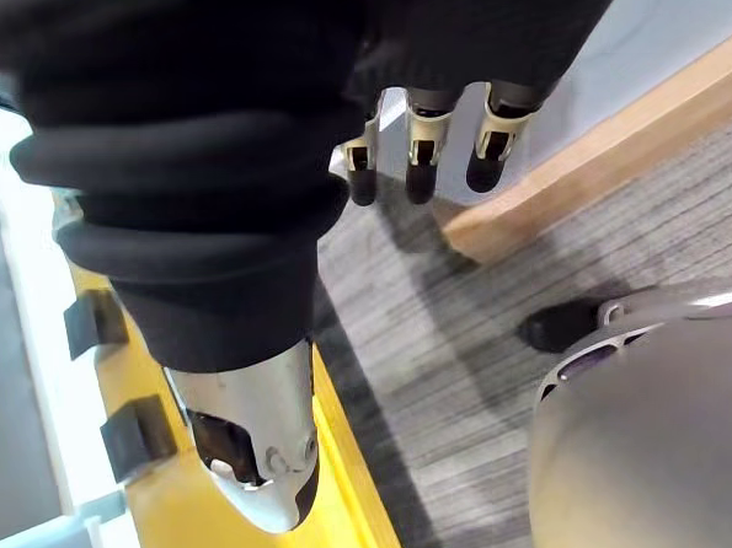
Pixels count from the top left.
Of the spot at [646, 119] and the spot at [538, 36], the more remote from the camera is the spot at [646, 119].
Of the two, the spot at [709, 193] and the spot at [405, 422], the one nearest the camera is the spot at [709, 193].
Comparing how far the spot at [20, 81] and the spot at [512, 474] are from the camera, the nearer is the spot at [20, 81].
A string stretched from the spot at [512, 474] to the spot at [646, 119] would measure 49.9 cm.
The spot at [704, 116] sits 42.2 cm from the camera.
